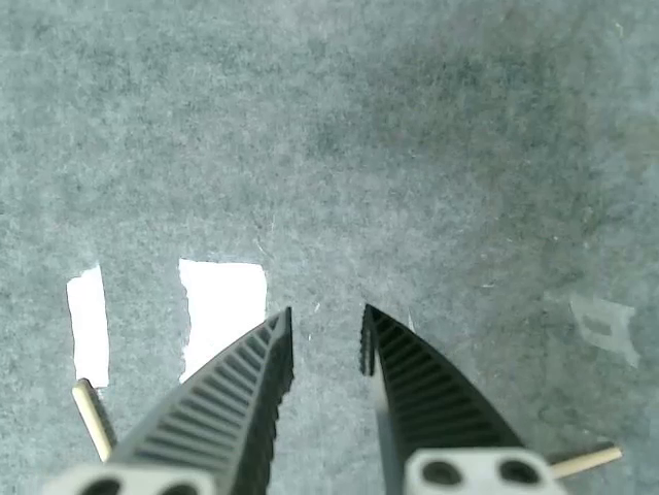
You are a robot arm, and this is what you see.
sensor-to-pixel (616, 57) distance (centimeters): 17.7
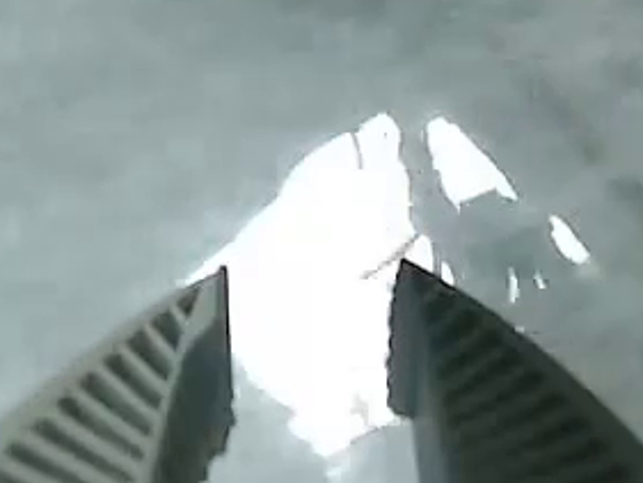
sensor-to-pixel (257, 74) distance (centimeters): 17.2
